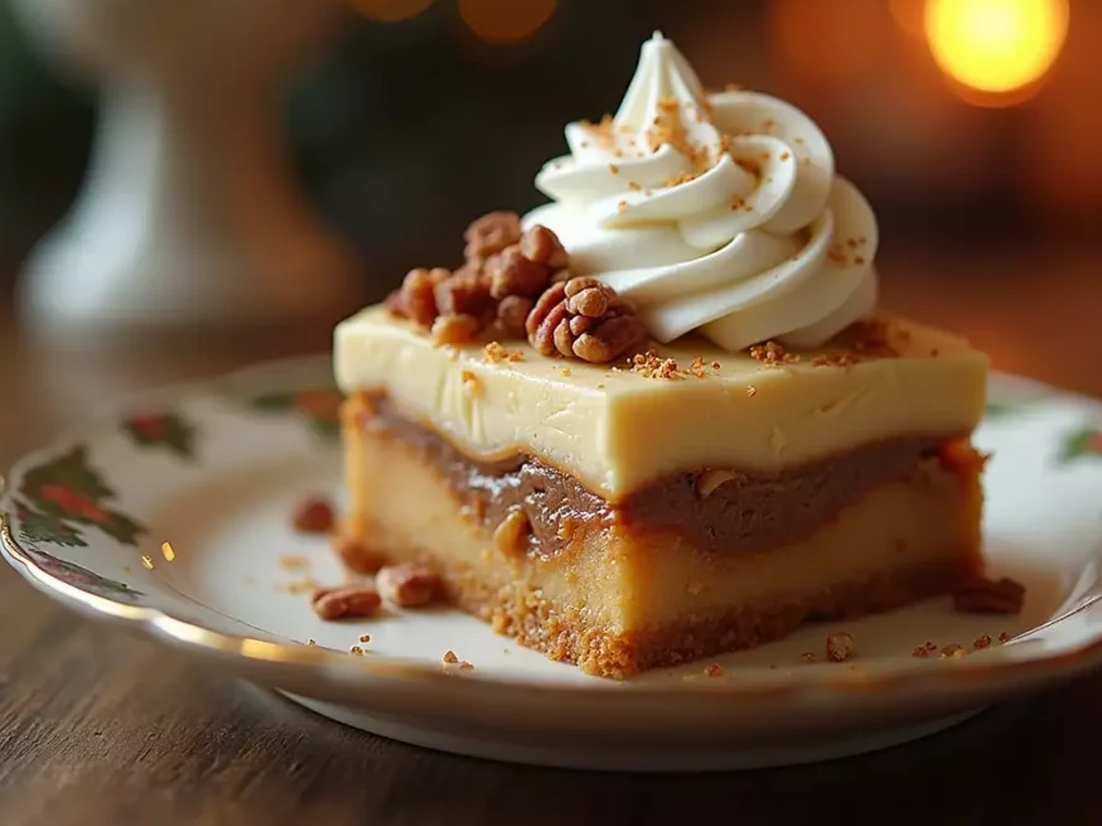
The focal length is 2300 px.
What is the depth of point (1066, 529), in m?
0.35
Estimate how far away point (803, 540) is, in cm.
32.1
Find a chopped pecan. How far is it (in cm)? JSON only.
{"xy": [584, 322], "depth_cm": 31.3}
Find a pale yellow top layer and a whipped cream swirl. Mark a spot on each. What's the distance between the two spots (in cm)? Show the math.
Pale yellow top layer: pixel (661, 410), depth ≈ 30.1 cm
Whipped cream swirl: pixel (713, 213), depth ≈ 32.8 cm
Gap in the image plane ≈ 2.8 cm
Depth gap = 32.8 - 30.1 = 2.7 cm
Total distance = √(gap in the image plane² + depth gap²) = √(2.8² + 2.7²) = 3.9 cm
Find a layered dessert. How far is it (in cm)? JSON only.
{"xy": [666, 396], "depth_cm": 30.1}
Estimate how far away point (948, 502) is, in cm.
33.6
